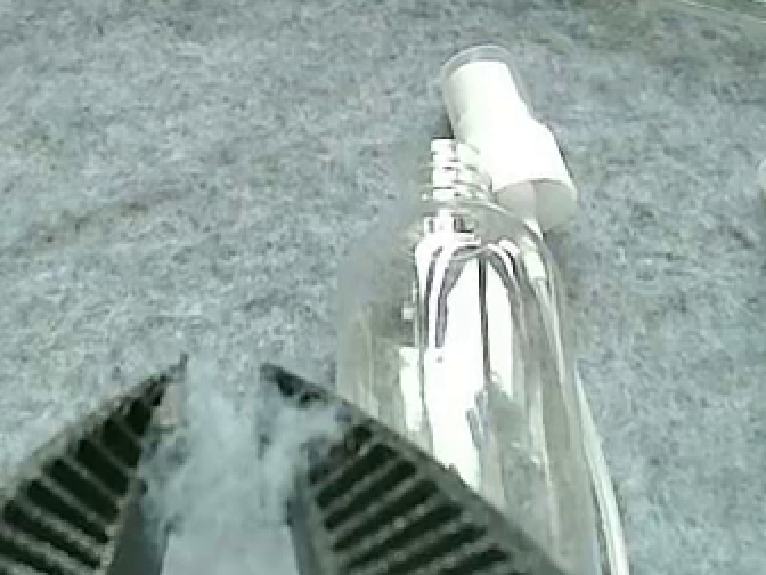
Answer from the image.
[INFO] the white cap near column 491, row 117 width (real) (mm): 17
